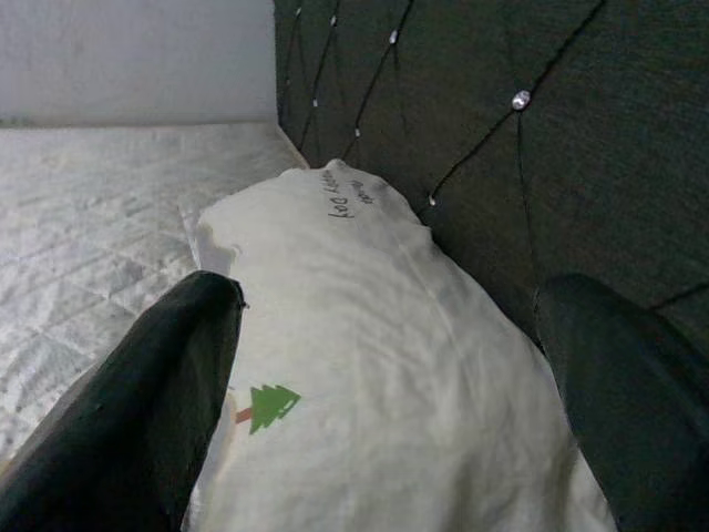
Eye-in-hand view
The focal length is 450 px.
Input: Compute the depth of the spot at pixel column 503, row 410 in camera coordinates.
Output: 14.4 in
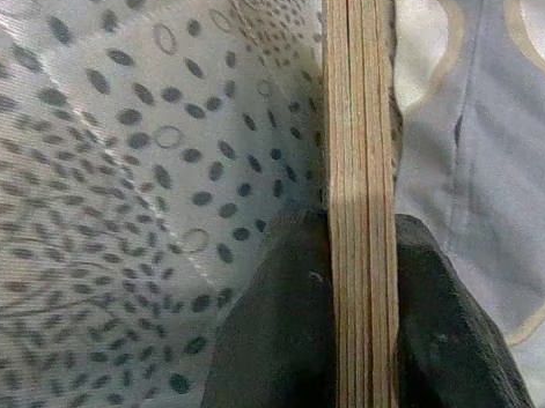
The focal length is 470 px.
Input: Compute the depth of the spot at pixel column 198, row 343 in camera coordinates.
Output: 5.2 in
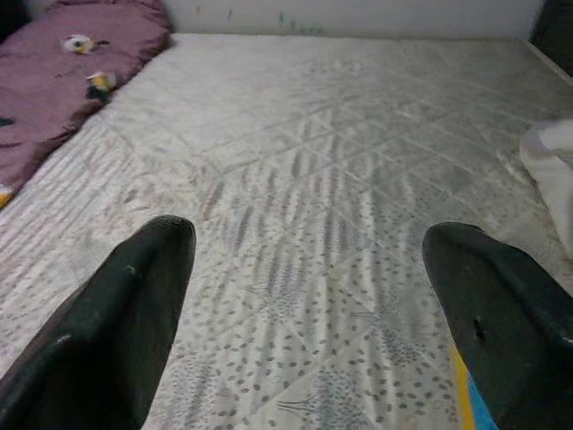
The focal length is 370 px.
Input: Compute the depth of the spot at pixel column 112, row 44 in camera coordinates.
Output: 44.0 in
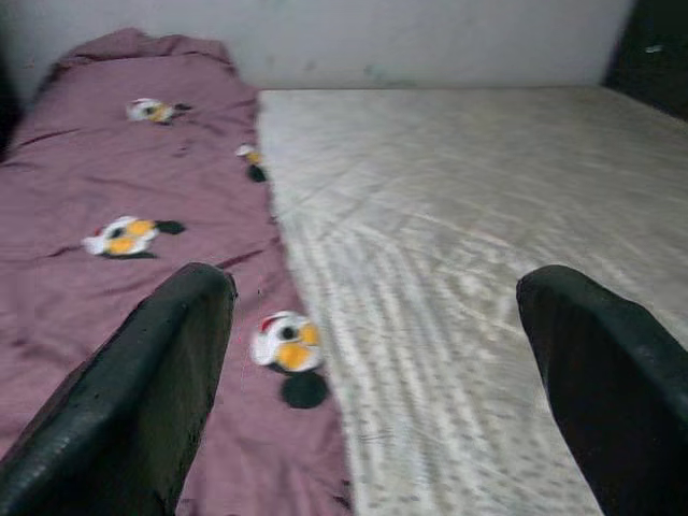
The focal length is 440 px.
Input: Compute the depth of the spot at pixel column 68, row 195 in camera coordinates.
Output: 28.4 in
